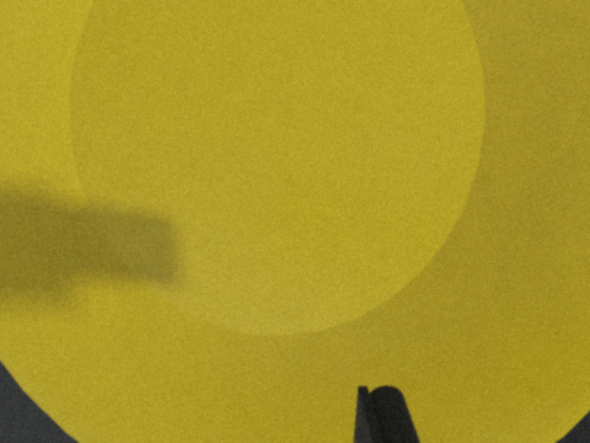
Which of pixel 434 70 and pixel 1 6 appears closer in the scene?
pixel 434 70

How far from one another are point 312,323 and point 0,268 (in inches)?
3.60

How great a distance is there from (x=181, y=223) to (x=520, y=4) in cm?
9.8

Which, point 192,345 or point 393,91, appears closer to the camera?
point 393,91

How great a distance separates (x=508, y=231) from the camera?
0.152 metres

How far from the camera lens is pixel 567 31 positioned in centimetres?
14.0

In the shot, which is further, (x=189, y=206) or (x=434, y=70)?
(x=189, y=206)

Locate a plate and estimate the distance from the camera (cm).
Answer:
(294, 208), 17.3 cm

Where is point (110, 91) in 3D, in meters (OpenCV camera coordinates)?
(-0.051, -0.036, 0.187)

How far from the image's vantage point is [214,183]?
180 millimetres

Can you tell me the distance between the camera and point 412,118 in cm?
16.0

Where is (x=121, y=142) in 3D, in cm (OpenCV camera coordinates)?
(-4.8, -2.2, 18.8)

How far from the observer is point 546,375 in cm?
14.5

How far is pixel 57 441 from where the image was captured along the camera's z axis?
21.6 cm

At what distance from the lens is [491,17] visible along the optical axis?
150mm

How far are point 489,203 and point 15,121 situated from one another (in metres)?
0.130

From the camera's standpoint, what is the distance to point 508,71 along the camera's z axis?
15.0 cm

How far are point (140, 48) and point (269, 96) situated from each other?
0.129 ft
